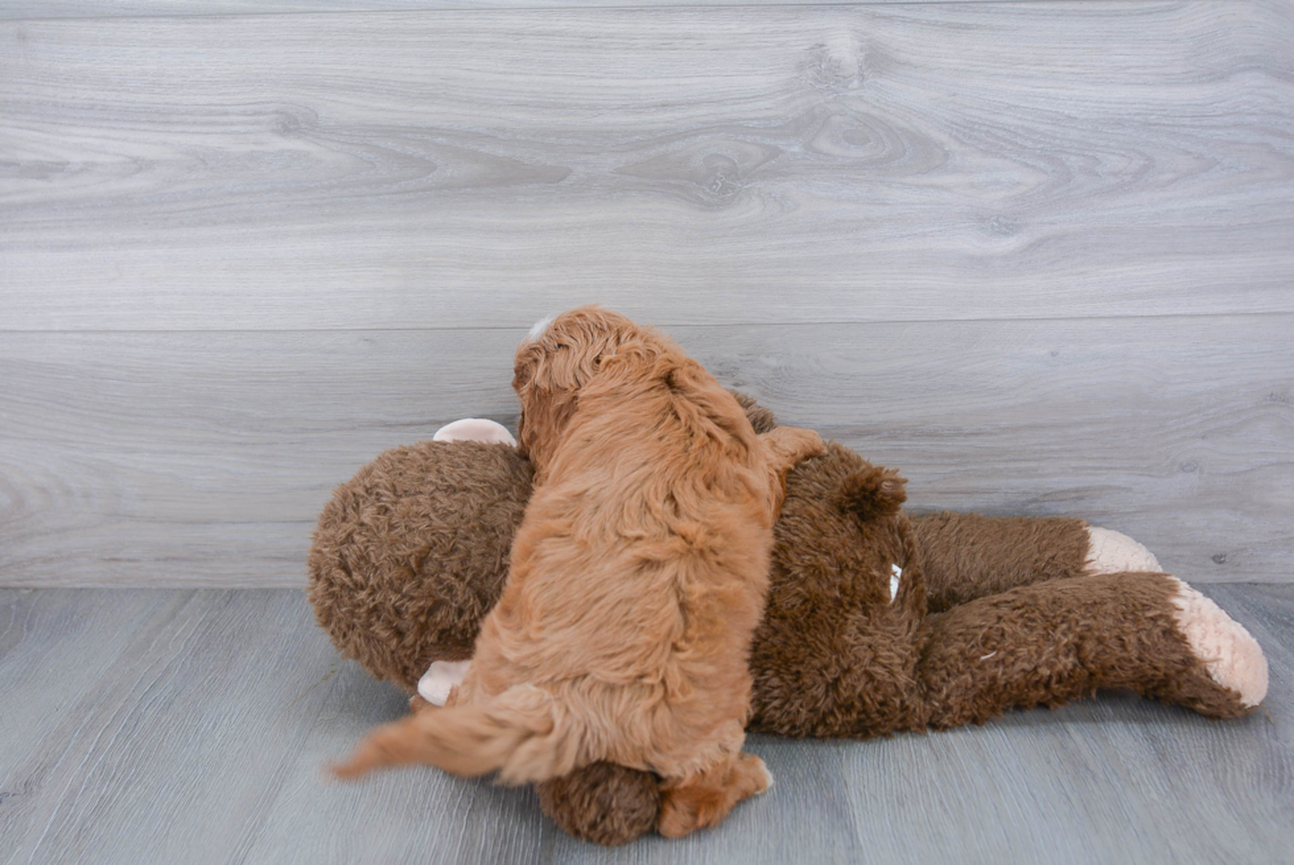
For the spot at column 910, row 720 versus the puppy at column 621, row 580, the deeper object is the spot at column 910, row 720.
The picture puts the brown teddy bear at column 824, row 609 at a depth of 715 mm.
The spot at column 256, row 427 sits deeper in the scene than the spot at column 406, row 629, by 184 mm.
